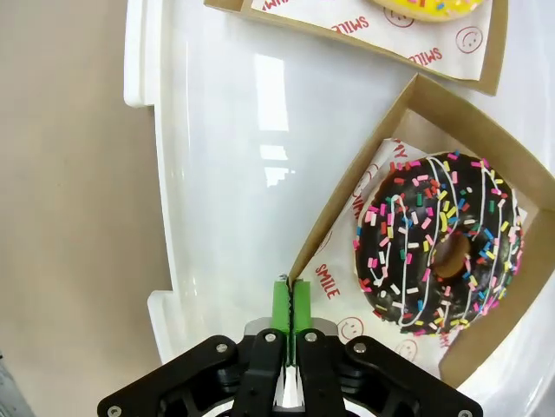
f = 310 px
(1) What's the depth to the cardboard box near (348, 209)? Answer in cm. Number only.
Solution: 16.4
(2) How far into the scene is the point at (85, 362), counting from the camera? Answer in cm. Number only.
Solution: 21.3
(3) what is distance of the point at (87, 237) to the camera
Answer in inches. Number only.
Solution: 7.2
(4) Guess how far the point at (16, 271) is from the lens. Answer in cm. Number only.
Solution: 19.6
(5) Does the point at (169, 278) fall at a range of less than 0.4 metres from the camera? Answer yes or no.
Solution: yes
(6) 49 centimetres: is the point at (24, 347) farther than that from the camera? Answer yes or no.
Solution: no
